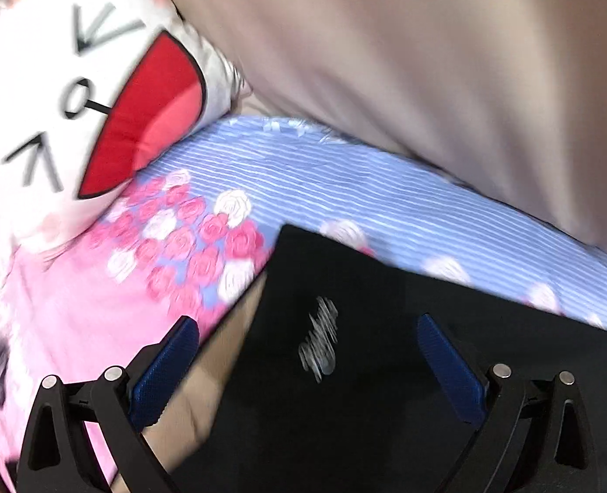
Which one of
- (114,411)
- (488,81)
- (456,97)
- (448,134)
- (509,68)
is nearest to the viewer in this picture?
(114,411)

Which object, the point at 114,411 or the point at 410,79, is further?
the point at 410,79

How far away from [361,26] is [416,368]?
231mm

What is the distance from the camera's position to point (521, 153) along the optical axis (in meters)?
0.16

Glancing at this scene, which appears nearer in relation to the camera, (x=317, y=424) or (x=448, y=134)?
(x=317, y=424)

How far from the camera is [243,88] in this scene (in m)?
0.29

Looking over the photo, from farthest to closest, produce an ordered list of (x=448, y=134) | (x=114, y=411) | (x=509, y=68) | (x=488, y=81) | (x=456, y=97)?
(x=448, y=134) → (x=456, y=97) → (x=488, y=81) → (x=509, y=68) → (x=114, y=411)

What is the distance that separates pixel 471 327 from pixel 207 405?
6.87 inches

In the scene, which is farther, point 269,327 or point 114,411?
point 269,327

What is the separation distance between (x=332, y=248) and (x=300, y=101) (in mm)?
183

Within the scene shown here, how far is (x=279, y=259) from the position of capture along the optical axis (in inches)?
7.27

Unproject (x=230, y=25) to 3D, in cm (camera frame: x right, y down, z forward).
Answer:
(-7.4, -21.9, 19.4)

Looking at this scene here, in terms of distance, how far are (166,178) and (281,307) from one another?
0.21 meters

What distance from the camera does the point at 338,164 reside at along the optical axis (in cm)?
24.2

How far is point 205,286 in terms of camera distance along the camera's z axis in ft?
0.64

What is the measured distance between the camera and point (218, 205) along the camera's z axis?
0.774ft

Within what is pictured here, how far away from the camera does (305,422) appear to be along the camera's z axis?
0.13m

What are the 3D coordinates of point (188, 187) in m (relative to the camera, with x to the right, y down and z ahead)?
(-0.119, -0.060, 0.256)

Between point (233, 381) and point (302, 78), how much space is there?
10.40 inches

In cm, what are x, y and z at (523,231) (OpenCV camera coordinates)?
(19.4, -1.2, 18.0)

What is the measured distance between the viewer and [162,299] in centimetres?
19.2

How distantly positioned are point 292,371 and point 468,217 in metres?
0.18

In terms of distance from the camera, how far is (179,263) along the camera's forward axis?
208 millimetres
